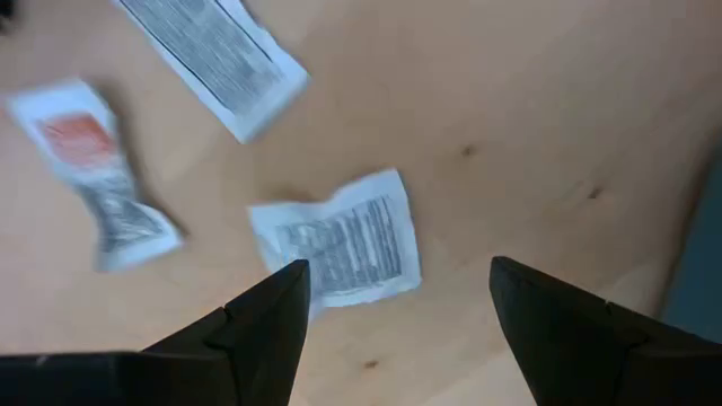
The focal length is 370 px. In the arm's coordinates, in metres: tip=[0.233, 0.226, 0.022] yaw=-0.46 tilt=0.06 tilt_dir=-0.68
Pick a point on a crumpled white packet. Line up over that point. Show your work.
Crumpled white packet: at (340, 239)
Spot straight below the gripper: (388, 234)
Error right in the picture ≈ -0.017 m
Error up in the picture ≈ -0.001 m
Picture right, in the arm's axes = (cos(yaw), sin(yaw)) = (cos(-0.46), sin(-0.46)) = (0.896, -0.444)
Picture up, in the arm's axes = (-sin(yaw), cos(yaw)) = (0.444, 0.896)
Move = error right · picture right + error up · picture up = -0.017 · (0.896, -0.444) + (-0.001) · (0.444, 0.896) = (-0.016, 0.007) m
Target = tip + move = (0.233, 0.226) + (-0.016, 0.007) = (0.217, 0.233) m
Length of the move = √((-0.016)² + 0.007²) = 0.017 m
Already lined up (within 0.02 m)? 0.017 < 0.02, so yes
